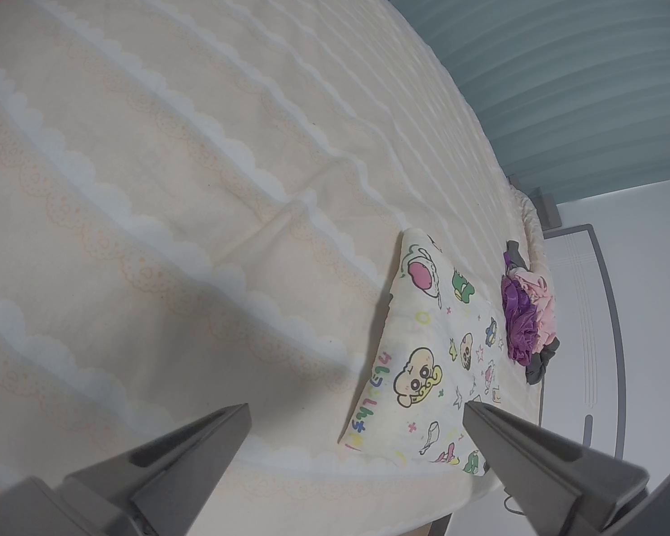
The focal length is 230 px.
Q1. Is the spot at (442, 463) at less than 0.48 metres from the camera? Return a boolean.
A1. true

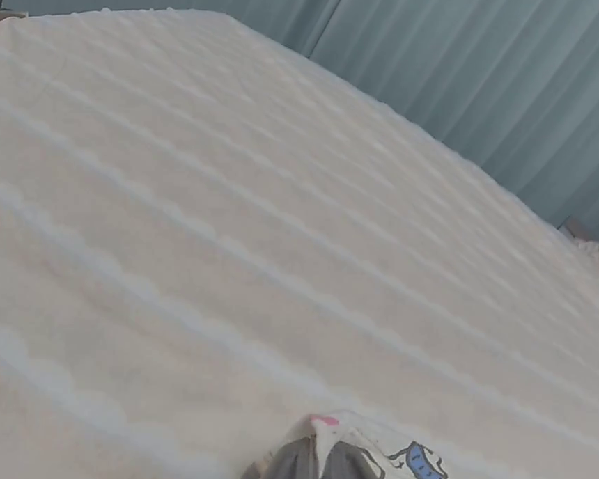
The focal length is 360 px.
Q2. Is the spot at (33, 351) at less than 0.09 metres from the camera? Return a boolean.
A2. false

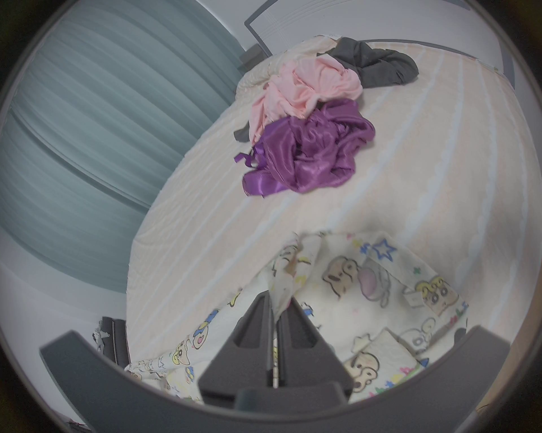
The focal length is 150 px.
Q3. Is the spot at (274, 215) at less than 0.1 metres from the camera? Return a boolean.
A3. false

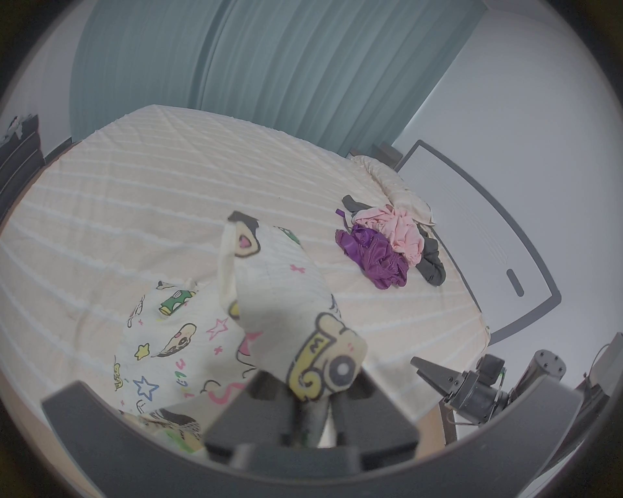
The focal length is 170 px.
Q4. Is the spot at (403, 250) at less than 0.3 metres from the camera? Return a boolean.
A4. false

